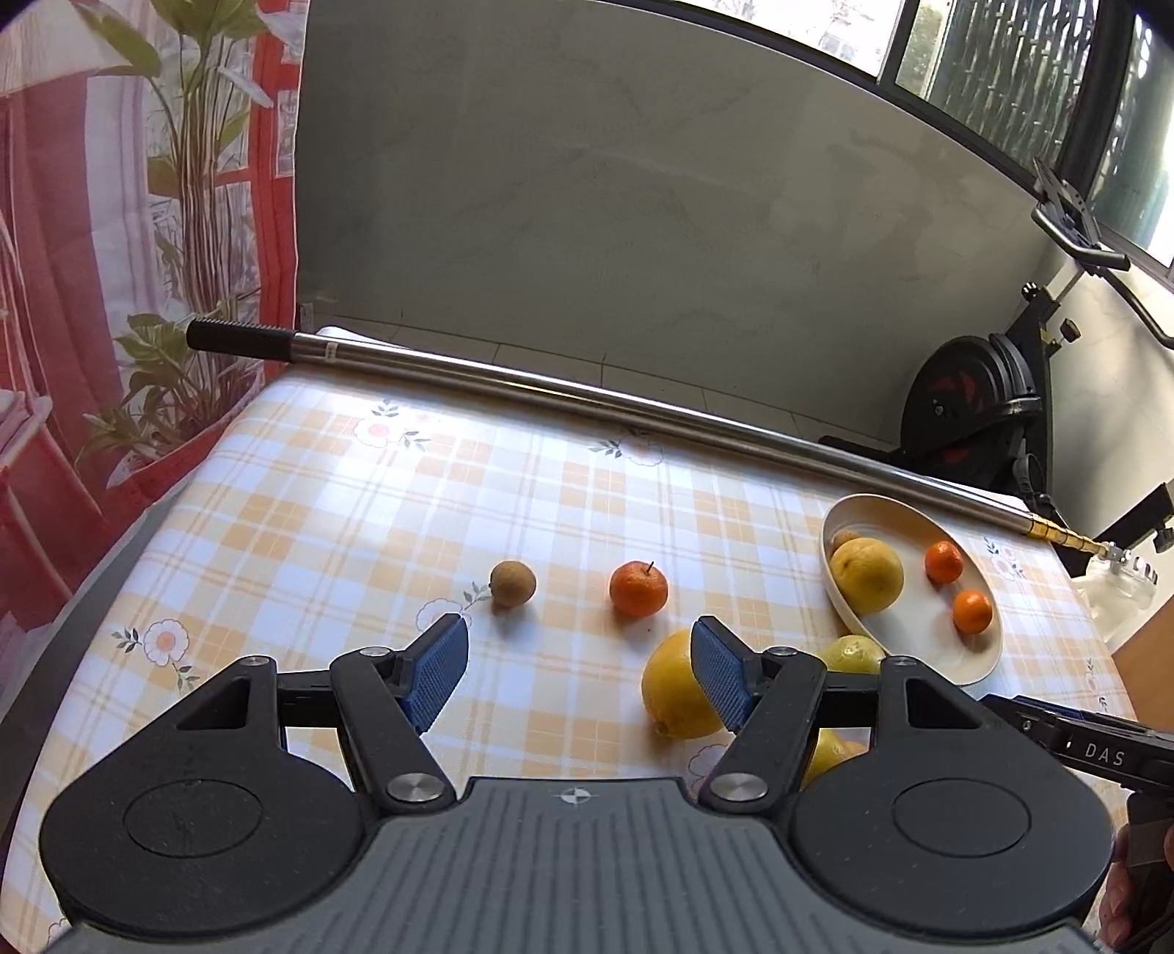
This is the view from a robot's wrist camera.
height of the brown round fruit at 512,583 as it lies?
Approx. 2.3cm.

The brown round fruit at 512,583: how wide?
Approx. 2.6cm.

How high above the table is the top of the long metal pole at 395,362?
Approx. 2.1cm.

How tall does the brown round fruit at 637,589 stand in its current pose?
Approx. 2.8cm.

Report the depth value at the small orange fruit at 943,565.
Approx. 39.5cm.

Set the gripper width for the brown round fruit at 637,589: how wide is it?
Approx. 3.4cm.

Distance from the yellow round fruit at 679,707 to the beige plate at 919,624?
Approx. 25.3cm.

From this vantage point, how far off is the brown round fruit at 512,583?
Approx. 30.6cm.

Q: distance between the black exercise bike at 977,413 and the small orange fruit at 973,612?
Approx. 102.0cm.

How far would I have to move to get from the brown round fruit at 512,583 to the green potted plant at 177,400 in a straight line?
Approx. 65.1cm.

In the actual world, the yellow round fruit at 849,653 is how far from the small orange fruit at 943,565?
Approx. 18.4cm.

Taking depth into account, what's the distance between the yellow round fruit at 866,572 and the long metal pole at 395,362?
Approx. 40.7cm.

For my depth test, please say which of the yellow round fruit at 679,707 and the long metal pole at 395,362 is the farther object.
The long metal pole.

